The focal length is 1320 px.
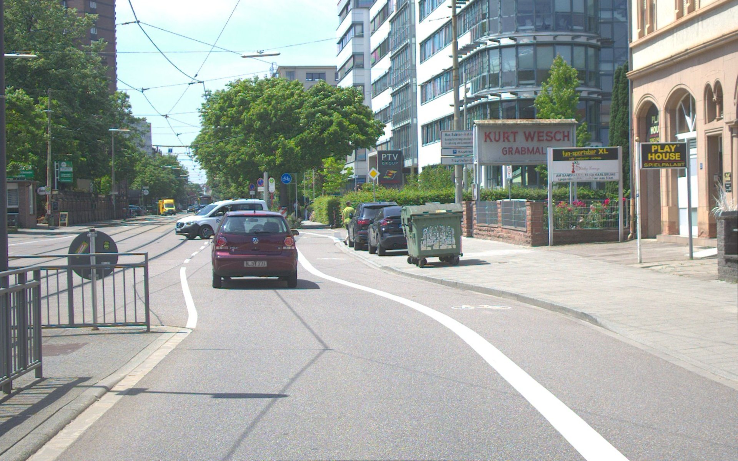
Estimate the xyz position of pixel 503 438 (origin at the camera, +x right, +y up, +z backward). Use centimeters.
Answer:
(88, -135, -844)

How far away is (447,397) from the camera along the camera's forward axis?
10.3 metres

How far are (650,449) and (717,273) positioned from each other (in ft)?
50.6

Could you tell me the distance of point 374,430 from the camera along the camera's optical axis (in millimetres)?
8820

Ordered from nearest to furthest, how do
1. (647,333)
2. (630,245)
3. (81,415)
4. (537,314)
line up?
1. (81,415)
2. (647,333)
3. (537,314)
4. (630,245)

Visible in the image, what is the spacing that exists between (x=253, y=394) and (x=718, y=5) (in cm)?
2413

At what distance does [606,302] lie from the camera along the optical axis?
18.9 m

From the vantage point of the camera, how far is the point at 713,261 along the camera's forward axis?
85.9 feet

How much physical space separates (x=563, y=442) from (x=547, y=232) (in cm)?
3115

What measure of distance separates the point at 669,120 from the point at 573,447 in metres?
29.1

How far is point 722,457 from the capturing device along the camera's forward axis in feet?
25.8

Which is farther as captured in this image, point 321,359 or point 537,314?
point 537,314

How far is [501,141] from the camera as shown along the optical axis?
175 feet

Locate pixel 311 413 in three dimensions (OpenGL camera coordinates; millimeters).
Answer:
(-388, -1322, -9354)

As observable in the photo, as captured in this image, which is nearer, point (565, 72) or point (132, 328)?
point (132, 328)

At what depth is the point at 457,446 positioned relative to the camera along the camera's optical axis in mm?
8217

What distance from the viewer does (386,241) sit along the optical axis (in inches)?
1685

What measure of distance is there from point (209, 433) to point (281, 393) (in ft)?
5.67

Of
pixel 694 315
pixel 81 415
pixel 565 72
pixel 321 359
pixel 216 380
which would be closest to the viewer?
pixel 81 415

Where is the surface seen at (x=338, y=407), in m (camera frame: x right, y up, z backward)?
(-0.21, -1.34, -9.74)

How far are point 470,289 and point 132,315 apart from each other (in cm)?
773

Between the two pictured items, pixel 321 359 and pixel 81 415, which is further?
pixel 321 359

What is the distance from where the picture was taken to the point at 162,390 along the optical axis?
1048 cm
